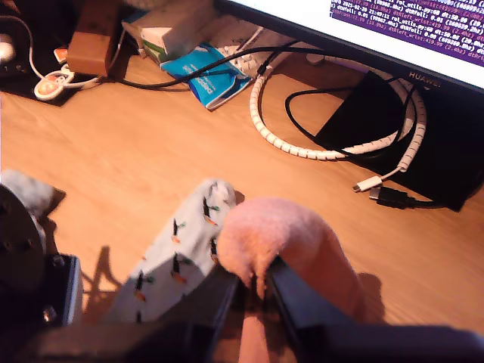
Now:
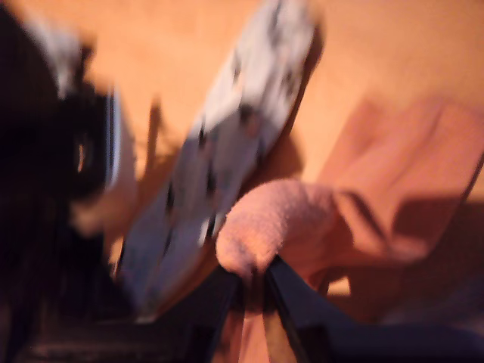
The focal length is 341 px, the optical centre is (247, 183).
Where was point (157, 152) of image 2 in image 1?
[100, 288]
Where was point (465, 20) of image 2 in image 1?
[342, 204]
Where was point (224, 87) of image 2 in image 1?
[166, 239]
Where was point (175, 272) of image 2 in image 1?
out of view
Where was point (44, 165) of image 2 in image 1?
[22, 315]
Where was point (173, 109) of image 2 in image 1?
[121, 251]
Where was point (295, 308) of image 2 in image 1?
on the gripper
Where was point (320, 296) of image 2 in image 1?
on the gripper
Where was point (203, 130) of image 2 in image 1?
[143, 273]
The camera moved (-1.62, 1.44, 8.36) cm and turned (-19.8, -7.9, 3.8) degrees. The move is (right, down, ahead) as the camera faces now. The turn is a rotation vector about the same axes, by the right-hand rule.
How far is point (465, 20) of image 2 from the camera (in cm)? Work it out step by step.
In image 1: (342, 204)
Lens distortion: small
Corrected for the turn = (342, 204) rotated by (19.8, 7.9, -3.8) degrees = (398, 72)
Parallax in x = 398 - 465 = -67 px
Pixels from centre = 398 - 247 = 151 px
Depth = (focal length · move right - pixels from centre · move ahead) / parallax = (341 · (-1.62) - 151 · 8.36) / (-67) = (-552.42 - 1262.36) / (-67) = -1814.78 / (-67) = 27.1 cm
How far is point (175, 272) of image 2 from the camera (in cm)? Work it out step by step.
In image 1: out of view, so can't triangulate
Depth ≈ 25.5 cm
